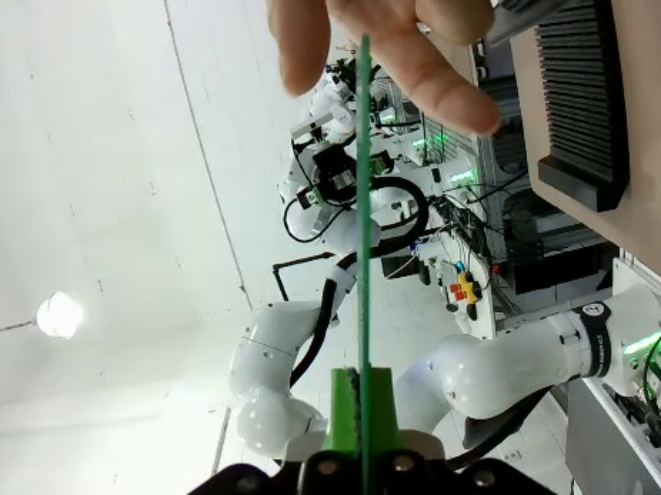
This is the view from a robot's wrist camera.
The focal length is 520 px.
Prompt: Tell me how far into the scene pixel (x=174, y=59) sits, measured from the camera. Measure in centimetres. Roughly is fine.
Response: Somewhere near 462 cm.

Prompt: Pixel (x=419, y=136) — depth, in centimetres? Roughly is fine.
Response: Roughly 275 cm.

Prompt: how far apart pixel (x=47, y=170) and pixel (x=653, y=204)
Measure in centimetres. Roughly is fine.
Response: Approximately 554 cm.

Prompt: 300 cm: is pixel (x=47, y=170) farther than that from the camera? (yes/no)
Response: Yes.

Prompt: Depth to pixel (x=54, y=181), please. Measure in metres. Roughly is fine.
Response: It's 4.88 m away.

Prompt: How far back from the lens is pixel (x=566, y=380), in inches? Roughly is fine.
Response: Looks like 30 in.

